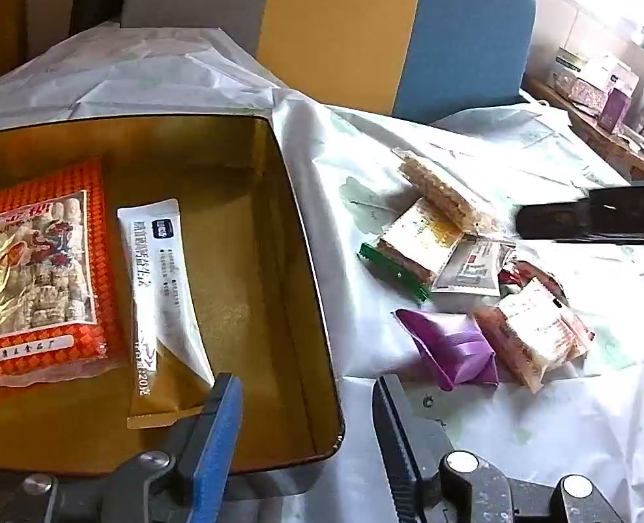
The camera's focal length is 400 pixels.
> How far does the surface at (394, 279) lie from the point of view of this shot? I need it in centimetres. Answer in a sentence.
That's 27.4 centimeters.
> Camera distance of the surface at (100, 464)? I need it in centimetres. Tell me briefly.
Somewhere near 14.5 centimeters.
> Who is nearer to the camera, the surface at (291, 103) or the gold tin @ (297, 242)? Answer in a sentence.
The nearer one is the gold tin @ (297, 242).
